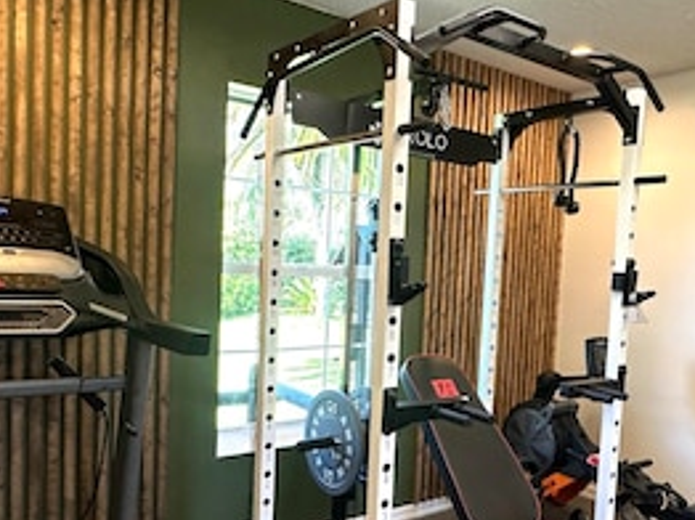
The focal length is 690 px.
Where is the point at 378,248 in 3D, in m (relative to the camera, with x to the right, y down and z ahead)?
(0.11, -0.03, 2.06)

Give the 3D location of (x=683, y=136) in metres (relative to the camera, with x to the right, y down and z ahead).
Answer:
(2.02, -0.72, 3.90)

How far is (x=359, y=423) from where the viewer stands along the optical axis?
2834 mm

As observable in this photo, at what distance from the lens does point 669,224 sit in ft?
12.8

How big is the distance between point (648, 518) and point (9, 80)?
3.42m

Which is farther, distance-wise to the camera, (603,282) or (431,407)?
(603,282)

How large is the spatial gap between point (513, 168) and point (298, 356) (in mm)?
1892

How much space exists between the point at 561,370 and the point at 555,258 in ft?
2.56

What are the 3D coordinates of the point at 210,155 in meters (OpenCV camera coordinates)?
(-0.57, -0.45, 3.24)

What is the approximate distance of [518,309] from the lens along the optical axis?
4410 millimetres

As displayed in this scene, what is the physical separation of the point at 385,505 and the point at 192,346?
79 centimetres

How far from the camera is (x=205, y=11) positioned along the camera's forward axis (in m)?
3.22

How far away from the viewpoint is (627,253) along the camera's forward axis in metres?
2.78

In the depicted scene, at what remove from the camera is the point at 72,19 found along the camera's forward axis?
292 centimetres

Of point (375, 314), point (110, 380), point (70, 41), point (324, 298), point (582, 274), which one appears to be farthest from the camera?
point (582, 274)

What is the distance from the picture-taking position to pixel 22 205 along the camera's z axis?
2477mm

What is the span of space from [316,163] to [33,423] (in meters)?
1.80

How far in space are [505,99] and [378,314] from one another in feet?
9.13

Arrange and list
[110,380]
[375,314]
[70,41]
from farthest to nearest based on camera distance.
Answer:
1. [70,41]
2. [110,380]
3. [375,314]

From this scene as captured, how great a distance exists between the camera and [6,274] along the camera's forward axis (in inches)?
88.9

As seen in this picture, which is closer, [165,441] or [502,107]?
[165,441]

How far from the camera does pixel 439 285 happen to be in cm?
405

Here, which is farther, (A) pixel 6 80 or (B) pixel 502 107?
(B) pixel 502 107
